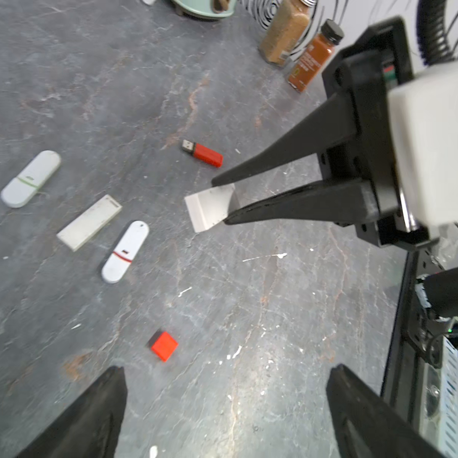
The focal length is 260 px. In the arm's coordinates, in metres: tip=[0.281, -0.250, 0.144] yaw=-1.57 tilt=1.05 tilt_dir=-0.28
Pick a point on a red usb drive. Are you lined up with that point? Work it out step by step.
Red usb drive: at (202, 153)
Going straight down, the gripper lands at: (149, 382)
Error right in the picture ≈ 0.029 m
Error up in the picture ≈ 0.233 m
Picture right, in the arm's axes = (cos(yaw), sin(yaw)) = (cos(-1.57), sin(-1.57)) = (0.001, -1.000)
Picture up, in the arm's axes = (-sin(yaw), cos(yaw)) = (1.000, 0.001)
Move = error right × picture right + error up × picture up = 0.029 × (0.001, -1.000) + 0.233 × (1.000, 0.001) = (0.233, -0.029) m
Target = tip + move = (0.281, -0.250) + (0.233, -0.029) = (0.514, -0.279) m
Length of the move = √(0.233² + (-0.029)²) = 0.235 m
Lined up (within 0.02 m)? 0.235 ≥ 0.02, so no
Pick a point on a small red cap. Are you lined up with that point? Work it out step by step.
Small red cap: at (164, 346)
Going straight down, the gripper lands at: (149, 382)
Error right in the picture ≈ 0.007 m
Error up in the picture ≈ 0.025 m
Picture right, in the arm's axes = (cos(yaw), sin(yaw)) = (cos(-1.57), sin(-1.57)) = (0.001, -1.000)
Picture up, in the arm's axes = (-sin(yaw), cos(yaw)) = (1.000, 0.001)
Move = error right × picture right + error up × picture up = 0.007 × (0.001, -1.000) + 0.025 × (1.000, 0.001) = (0.025, -0.007) m
Target = tip + move = (0.281, -0.250) + (0.025, -0.007) = (0.306, -0.257) m
Length of the move = √(0.025² + (-0.007)²) = 0.026 m
Lined up (within 0.02 m)? 0.026 ≥ 0.02, so no
